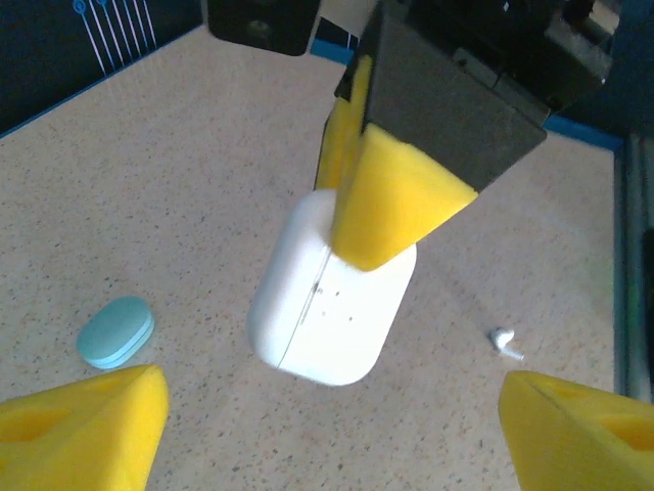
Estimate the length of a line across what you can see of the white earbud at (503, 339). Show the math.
Real size: about 2.8 cm
Edges: (499, 328), (511, 357)
Size in pixels = sqrt((511 - 499)^2 + (357 - 328)^2) = 31 px
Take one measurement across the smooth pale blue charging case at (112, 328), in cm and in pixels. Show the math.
Real size: about 4.4 cm
Edges: (97, 313), (135, 351)
Size in pixels = sqrt((135 - 97)^2 + (351 - 313)^2) = 54 px
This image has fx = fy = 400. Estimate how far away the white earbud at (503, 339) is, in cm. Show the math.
Depth = focal length * real size / size in pixels = 400 * 2.8 / 31 = 36.1 cm
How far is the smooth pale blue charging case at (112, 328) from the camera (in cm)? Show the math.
Depth = focal length * real size / size in pixels = 400 * 4.4 / 54 = 32.6 cm
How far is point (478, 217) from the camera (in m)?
0.459
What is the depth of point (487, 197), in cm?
48.1
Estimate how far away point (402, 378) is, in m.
0.331
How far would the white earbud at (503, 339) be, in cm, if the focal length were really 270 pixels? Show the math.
Depth = focal length * real size / size in pixels = 270 * 2.8 / 31 = 24.4 cm
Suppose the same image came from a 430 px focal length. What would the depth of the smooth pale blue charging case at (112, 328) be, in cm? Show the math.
Depth = focal length * real size / size in pixels = 430 * 4.4 / 54 = 35.0 cm
